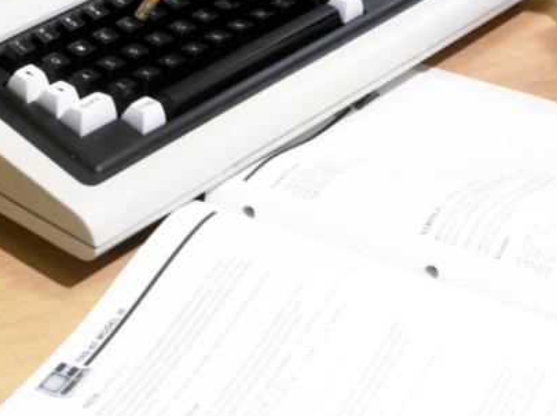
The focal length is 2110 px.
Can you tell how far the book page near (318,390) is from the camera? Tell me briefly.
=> 91.7 centimetres from the camera.
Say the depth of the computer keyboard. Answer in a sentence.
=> I'd say 106.2 centimetres.
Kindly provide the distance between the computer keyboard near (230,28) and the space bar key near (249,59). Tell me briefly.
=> Roughly 2.1 centimetres.
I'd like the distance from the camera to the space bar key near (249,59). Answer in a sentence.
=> The space bar key near (249,59) sits about 105.2 centimetres away.
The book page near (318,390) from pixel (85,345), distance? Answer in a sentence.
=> I get 10.7 centimetres.
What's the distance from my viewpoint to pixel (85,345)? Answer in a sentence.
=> It's about 94.1 centimetres away.
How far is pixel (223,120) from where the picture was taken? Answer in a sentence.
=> Its depth is about 102.5 centimetres.
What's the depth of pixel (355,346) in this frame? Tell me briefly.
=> Roughly 94.0 centimetres from the viewpoint.
